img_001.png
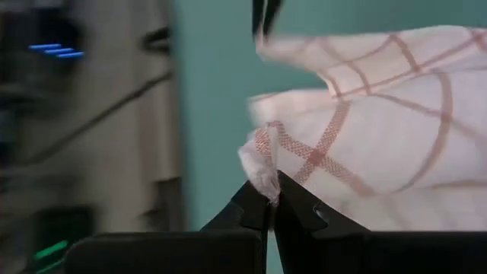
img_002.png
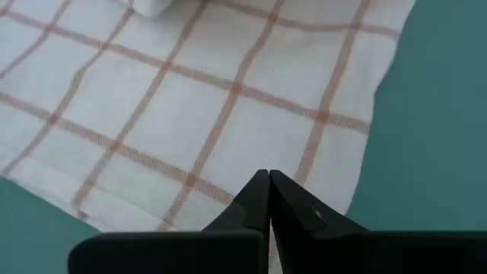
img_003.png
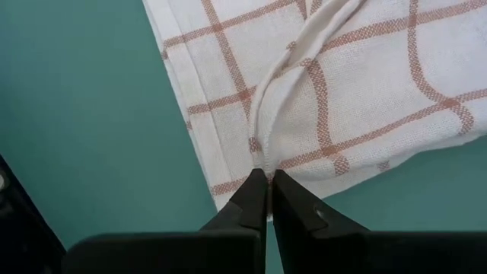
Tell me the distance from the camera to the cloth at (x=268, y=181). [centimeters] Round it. 9
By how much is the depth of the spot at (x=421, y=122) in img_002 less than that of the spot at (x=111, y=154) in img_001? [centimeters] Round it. 231
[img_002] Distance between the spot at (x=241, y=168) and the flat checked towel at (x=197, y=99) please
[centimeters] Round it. 6
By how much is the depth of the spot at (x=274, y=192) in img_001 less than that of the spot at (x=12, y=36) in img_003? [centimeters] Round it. 8
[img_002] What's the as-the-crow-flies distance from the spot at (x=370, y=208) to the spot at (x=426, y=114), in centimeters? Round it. 8
